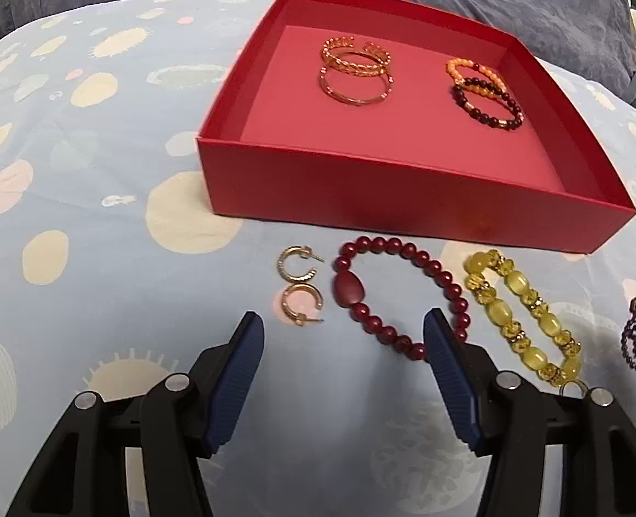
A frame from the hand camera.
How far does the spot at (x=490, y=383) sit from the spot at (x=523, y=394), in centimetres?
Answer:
1.0 cm.
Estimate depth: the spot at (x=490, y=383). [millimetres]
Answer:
75 mm.
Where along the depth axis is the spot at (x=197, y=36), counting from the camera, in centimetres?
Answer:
25.6 cm.
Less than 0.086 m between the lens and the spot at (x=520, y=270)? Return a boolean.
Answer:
False
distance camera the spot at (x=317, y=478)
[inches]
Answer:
4.4 in.
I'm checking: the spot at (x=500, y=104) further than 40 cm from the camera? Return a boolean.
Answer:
False
